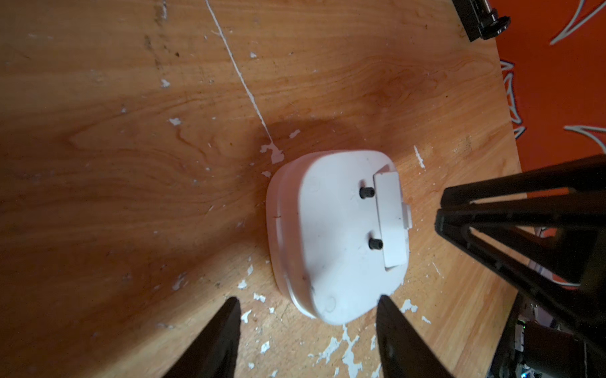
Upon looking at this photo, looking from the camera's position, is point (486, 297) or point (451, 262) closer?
point (451, 262)

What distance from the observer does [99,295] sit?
0.319ft

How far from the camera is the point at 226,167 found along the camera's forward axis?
0.420ft

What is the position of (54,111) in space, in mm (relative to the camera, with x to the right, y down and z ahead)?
(-99, -29, 91)

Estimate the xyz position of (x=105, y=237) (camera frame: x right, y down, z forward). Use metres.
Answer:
(-0.084, 0.019, 0.099)

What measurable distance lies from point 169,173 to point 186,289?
55mm

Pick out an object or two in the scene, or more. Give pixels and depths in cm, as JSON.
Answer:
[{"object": "alarm", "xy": [331, 236], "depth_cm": 11.9}]

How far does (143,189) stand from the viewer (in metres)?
0.107

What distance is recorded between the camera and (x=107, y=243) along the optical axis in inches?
3.90

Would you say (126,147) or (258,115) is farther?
(258,115)

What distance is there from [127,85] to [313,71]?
0.115 metres

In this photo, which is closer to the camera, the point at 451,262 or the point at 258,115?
the point at 258,115

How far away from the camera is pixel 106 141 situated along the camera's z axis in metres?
0.100

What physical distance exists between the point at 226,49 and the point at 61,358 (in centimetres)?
15.2

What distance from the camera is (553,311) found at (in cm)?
12.7

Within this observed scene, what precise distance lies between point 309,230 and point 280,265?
28 mm

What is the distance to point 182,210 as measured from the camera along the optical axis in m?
0.115

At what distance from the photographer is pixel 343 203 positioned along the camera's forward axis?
125mm
